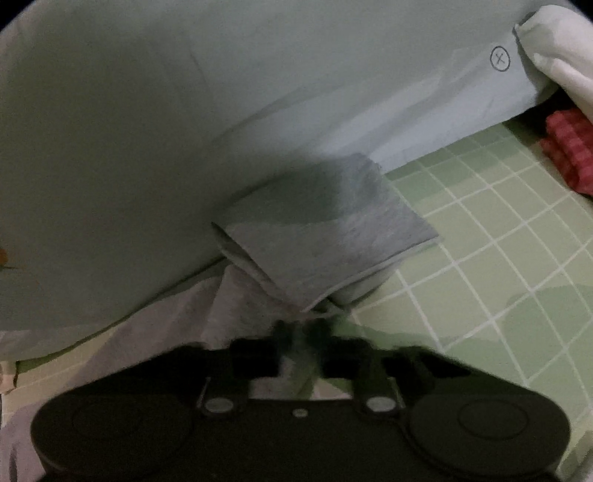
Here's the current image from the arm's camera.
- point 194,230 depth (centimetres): 19.0
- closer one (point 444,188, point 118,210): point 118,210
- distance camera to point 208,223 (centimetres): 19.1
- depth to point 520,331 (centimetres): 12.4
